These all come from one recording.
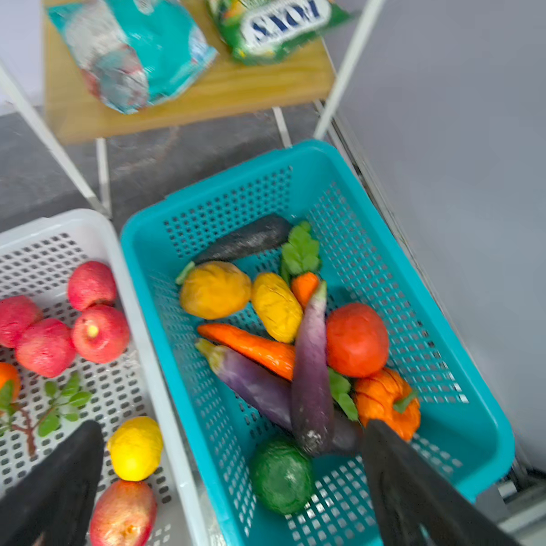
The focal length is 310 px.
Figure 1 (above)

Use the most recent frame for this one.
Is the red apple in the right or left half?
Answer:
left
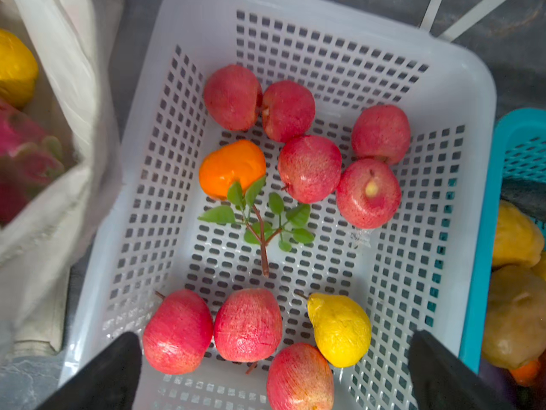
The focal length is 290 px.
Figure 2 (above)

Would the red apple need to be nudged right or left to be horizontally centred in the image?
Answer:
left
